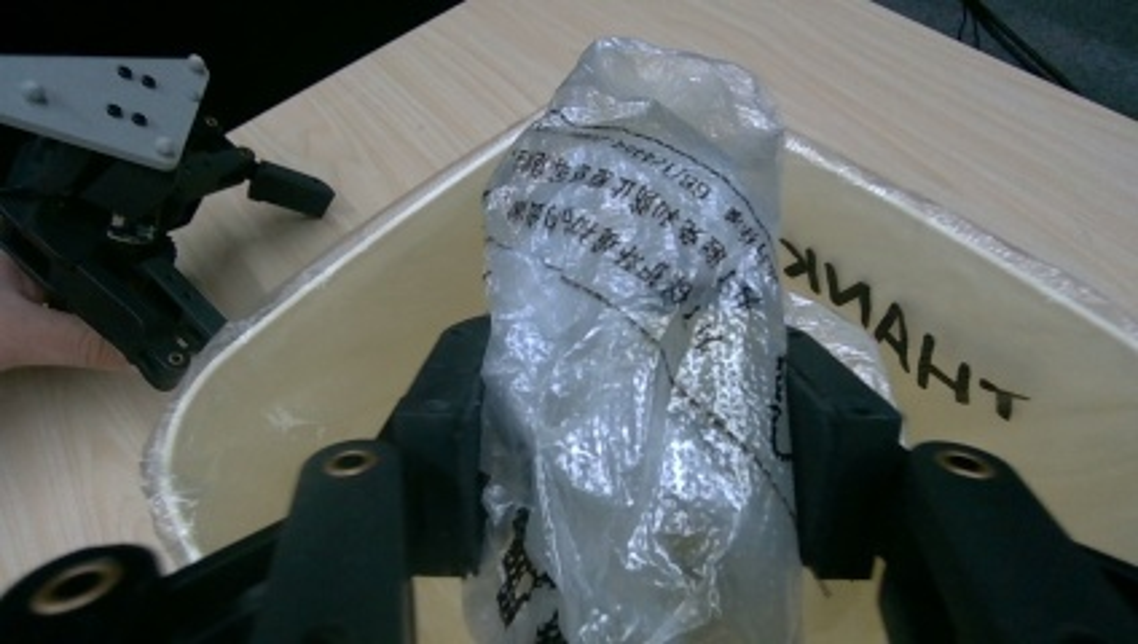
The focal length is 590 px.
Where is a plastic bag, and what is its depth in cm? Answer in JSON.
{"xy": [642, 551], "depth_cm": 7.0}
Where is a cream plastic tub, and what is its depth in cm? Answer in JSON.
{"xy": [1010, 350], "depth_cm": 13.4}
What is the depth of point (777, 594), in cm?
7.3
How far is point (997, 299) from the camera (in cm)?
13.3
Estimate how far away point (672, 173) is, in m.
0.086
